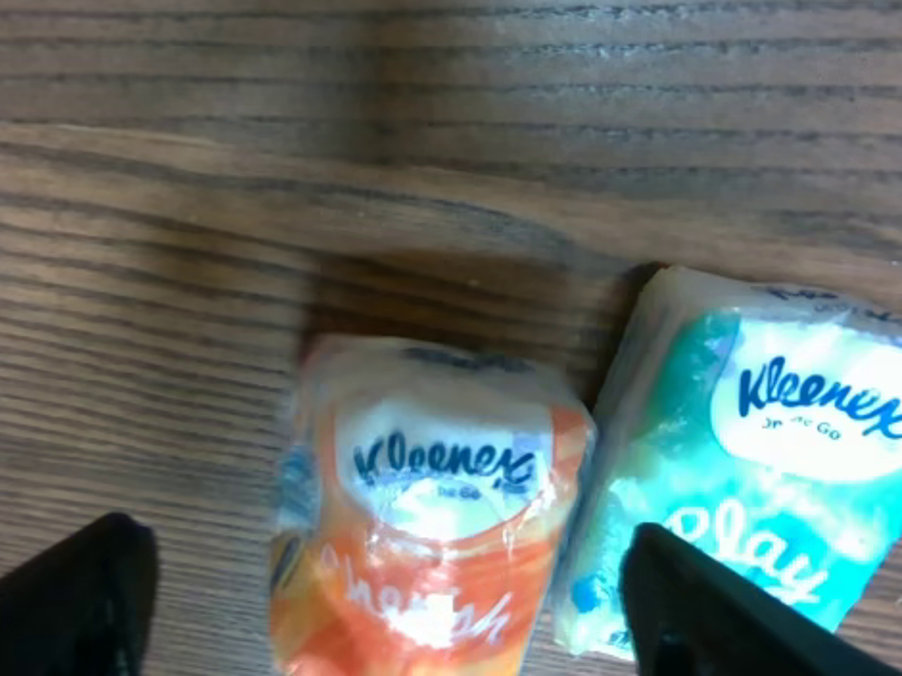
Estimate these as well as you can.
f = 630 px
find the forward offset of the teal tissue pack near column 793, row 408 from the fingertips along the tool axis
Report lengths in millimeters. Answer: Roughly 12 millimeters ahead of the tips.
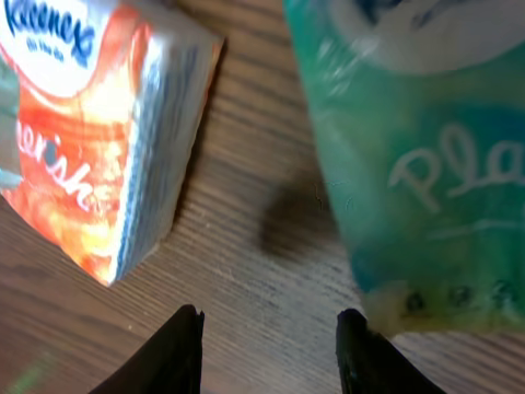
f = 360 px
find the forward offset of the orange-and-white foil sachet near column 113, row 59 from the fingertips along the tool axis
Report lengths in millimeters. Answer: Roughly 6 millimeters ahead of the tips.
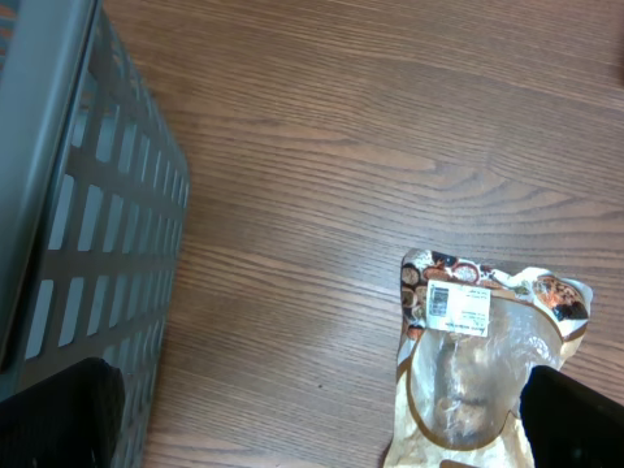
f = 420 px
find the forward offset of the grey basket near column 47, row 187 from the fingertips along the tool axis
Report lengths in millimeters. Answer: Roughly 30 millimeters ahead of the tips.
